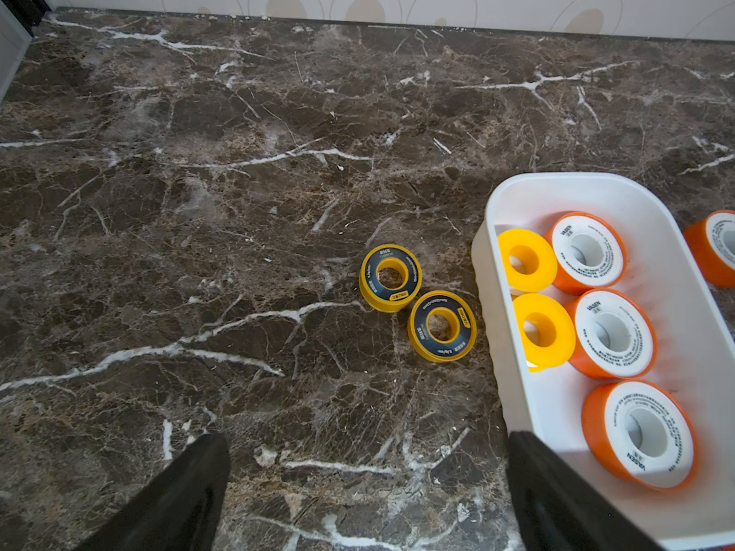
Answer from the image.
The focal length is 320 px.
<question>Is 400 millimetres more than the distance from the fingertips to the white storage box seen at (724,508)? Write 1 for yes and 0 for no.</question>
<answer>1</answer>
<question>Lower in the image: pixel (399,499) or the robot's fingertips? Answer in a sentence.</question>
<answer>Pixel (399,499) is lower in the image.</answer>
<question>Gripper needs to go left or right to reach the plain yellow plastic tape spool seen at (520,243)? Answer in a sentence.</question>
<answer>Aligning the TCP with the plain yellow plastic tape spool seen at (520,243) requires a shift to the right.</answer>
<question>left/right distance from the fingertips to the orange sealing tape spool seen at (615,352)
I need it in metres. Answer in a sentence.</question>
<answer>Lining my fingers up with the orange sealing tape spool seen at (615,352) takes a sideways move of 0.206 metres to the right.</answer>
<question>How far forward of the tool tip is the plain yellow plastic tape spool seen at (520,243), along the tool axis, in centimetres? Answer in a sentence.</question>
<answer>For the fingertips to be even with the plain yellow plastic tape spool seen at (520,243), the arm must advance 20.4 centimetres.</answer>
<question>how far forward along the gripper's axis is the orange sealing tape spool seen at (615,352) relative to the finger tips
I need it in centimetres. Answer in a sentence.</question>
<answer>The orange sealing tape spool seen at (615,352) lies ahead of the gripper tips, along the gripper axis, by 14.0 centimetres.</answer>
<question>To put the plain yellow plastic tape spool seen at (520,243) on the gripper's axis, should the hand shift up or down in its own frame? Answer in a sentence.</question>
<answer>In the gripper's own frame, pointing straight at the plain yellow plastic tape spool seen at (520,243) requires the gripper to move down.</answer>
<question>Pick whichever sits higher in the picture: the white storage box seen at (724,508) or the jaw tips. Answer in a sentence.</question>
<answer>In the picture, the jaw tips appear higher than the white storage box seen at (724,508).</answer>
